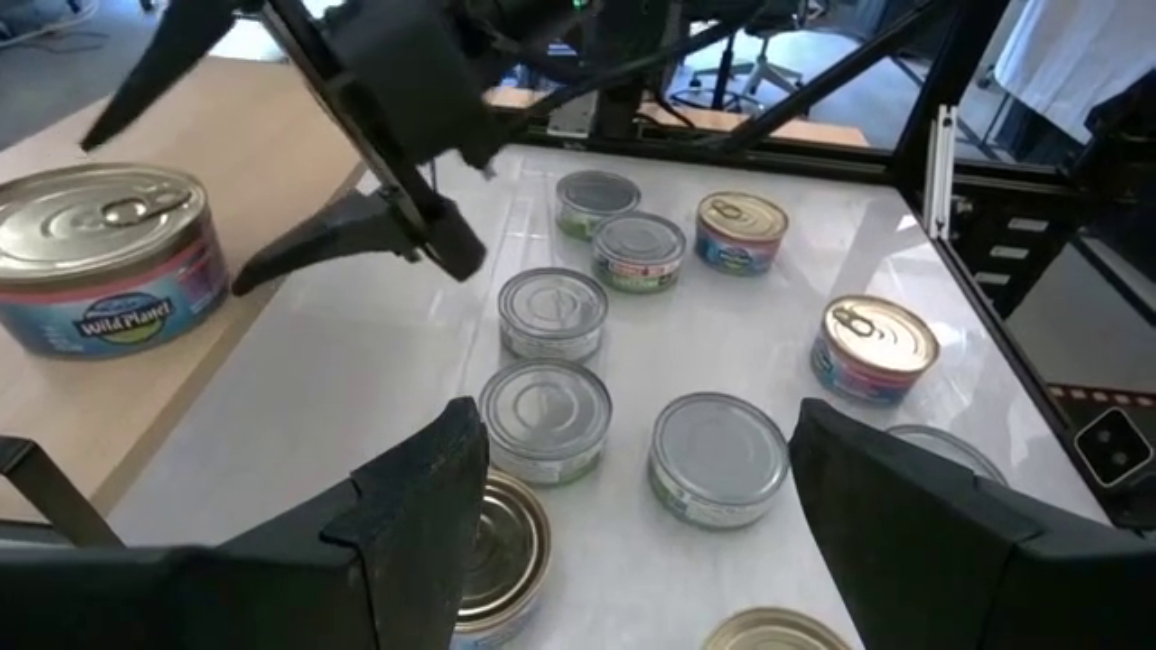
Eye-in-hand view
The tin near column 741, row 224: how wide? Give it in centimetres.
About 7.9cm.
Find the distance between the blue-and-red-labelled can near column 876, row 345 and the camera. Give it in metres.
About 0.426m.
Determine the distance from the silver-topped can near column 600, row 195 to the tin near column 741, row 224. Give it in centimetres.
About 14.0cm.
